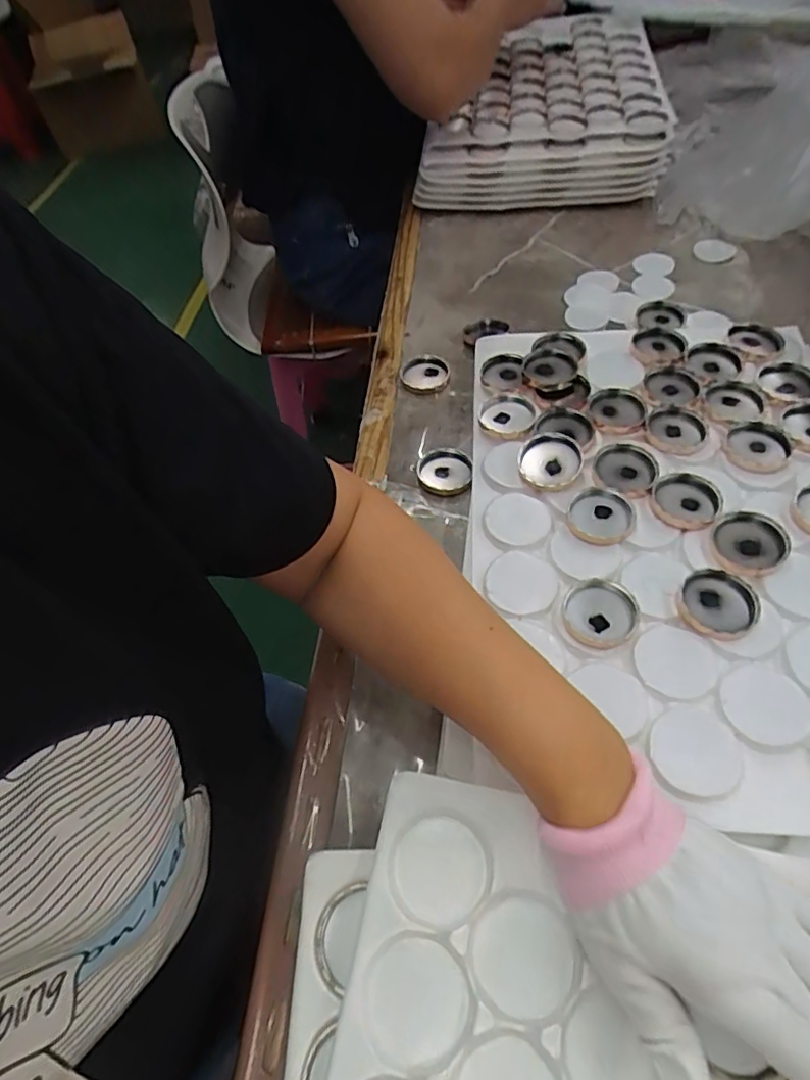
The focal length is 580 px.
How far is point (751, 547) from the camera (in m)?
0.402
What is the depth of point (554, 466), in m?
0.463
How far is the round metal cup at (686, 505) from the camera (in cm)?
43.8
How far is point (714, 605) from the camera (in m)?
0.382
